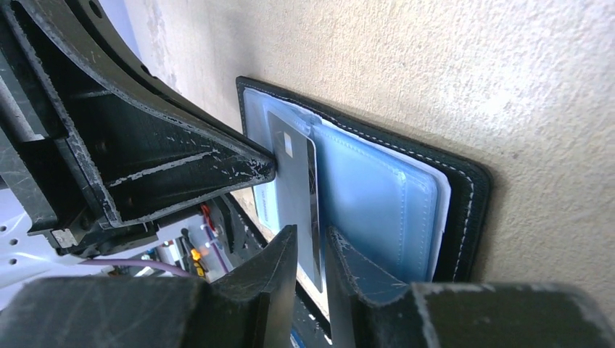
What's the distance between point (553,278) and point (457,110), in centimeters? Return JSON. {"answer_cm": 4.8}
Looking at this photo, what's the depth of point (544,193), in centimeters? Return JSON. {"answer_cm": 7.1}
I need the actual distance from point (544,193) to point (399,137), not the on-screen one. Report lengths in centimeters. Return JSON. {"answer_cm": 4.2}
